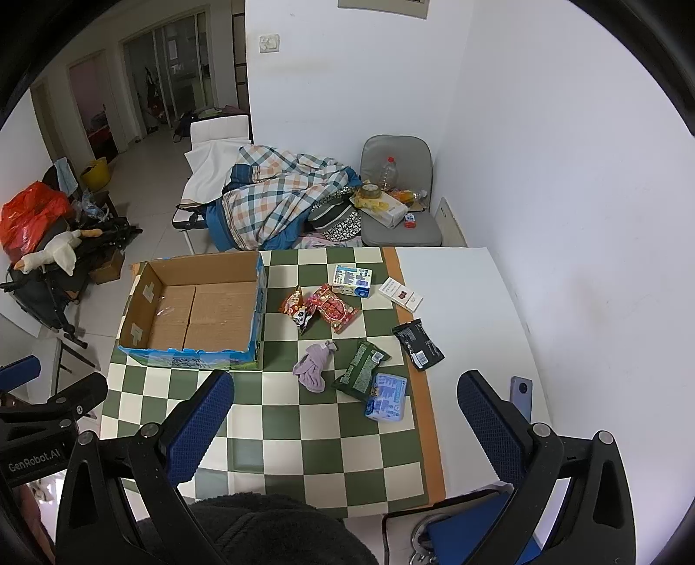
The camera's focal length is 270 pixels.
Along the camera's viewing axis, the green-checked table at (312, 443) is 46.5 cm out.
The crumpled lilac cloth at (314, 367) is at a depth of 51.8 cm.
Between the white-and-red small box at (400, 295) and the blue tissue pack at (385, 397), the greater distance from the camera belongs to the white-and-red small box.
